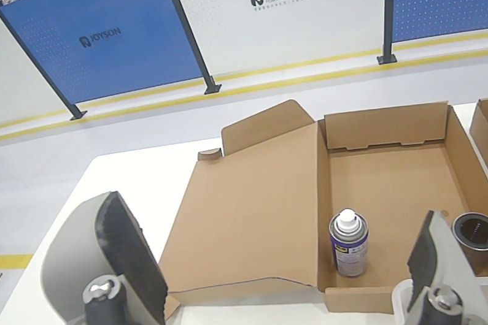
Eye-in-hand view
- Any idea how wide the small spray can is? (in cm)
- 4.3 cm, roughly.
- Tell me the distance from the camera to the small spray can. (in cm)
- Maybe 32.8 cm.
